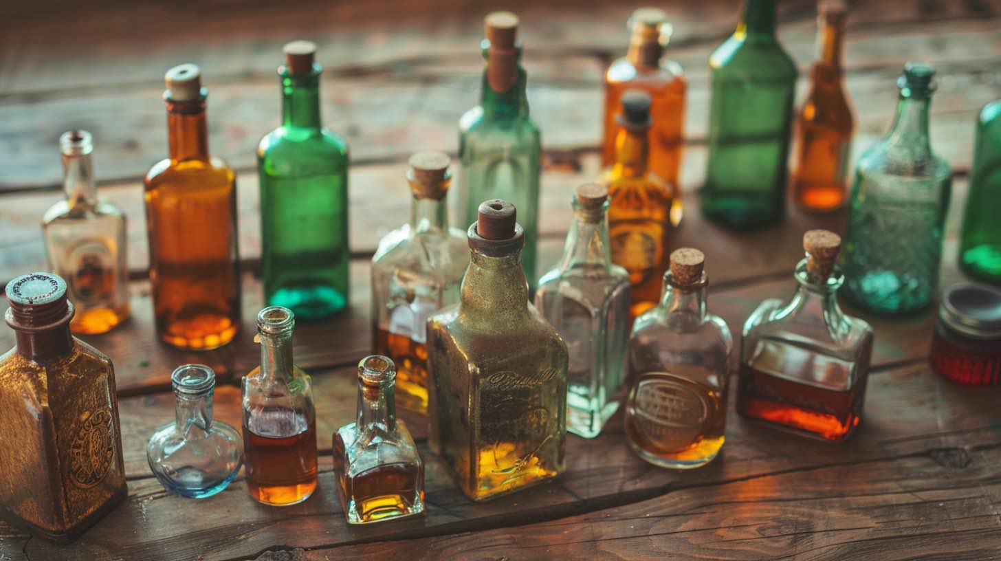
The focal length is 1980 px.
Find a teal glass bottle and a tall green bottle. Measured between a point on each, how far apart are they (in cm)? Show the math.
Teal glass bottle: at (502, 140), depth ≈ 121.9 cm
Tall green bottle: at (303, 197), depth ≈ 120.4 cm
Offset across the image ≈ 12.6 cm
Depth offset = 121.9 - 120.4 = 1.5 cm
Distance = √(offset across the image² + depth offset²) = √(12.6² + 1.5²) = 12.7 cm
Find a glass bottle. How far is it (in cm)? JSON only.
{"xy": [496, 370], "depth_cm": 104.2}
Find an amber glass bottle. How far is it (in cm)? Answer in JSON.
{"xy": [191, 227], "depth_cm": 117.3}
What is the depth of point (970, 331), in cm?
115.8
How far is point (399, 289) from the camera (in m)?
1.149
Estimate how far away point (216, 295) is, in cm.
119.7
